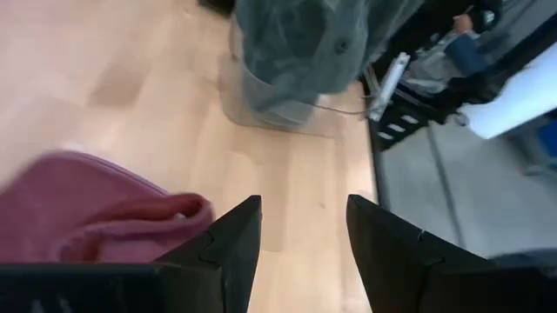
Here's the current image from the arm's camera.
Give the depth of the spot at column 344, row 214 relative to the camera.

Along the camera's viewing axis, the spot at column 344, row 214 is 46 cm out.

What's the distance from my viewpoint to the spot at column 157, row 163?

The distance from the camera to the spot at column 157, row 163 is 35 cm.

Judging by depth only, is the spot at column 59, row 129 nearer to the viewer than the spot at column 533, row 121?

Yes

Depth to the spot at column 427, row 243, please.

The distance from the camera to the spot at column 427, row 243 is 7 cm.

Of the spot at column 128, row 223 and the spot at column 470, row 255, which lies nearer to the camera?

Looking at the spot at column 128, row 223 and the spot at column 470, row 255, what sits nearer the lens is the spot at column 470, row 255.

